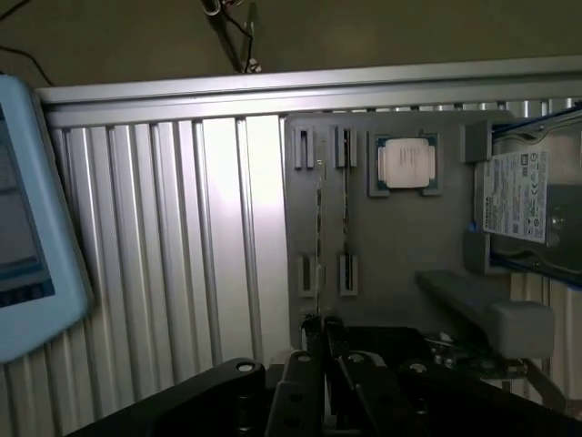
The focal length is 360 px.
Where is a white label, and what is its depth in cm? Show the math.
Location: (516, 175)
Endpoints: (513, 237), (516, 152)
Apparent size = √((516 - 513)² + (237 - 152)²) = 85 px
Physical size ≈ 6.1 cm
Depth = focal length × physical size / apparent size = 360 × 6.1 / 85 = 25.8 cm
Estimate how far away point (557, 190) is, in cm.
21.5
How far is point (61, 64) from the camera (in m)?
1.14
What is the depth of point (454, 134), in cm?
31.6
